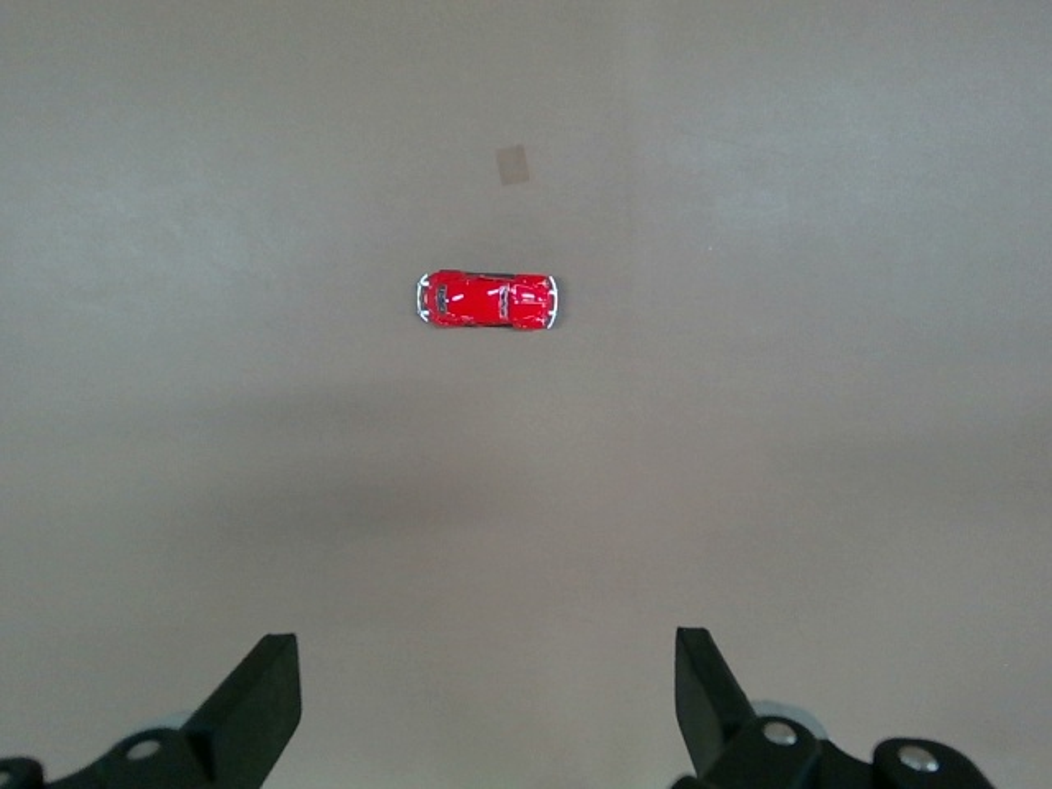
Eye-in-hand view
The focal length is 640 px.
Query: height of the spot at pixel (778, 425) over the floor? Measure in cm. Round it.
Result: 0
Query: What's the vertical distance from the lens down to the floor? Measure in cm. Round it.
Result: 55
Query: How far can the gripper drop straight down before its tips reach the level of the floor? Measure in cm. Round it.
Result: 40
